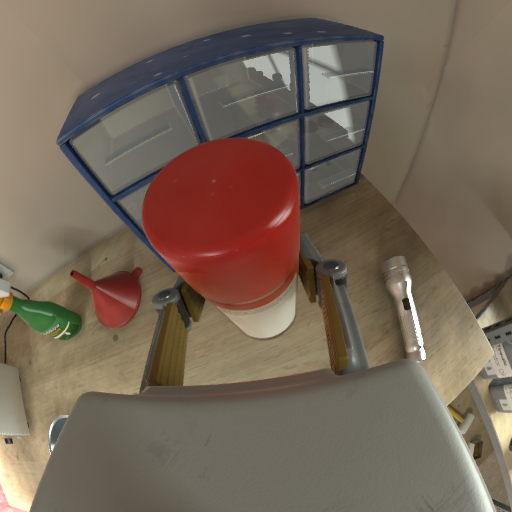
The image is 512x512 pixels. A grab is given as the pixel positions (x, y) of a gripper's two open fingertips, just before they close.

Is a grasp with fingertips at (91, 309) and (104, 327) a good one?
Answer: No

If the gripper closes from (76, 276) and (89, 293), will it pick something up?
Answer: Yes

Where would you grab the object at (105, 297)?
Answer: [[80, 298], [97, 270]]

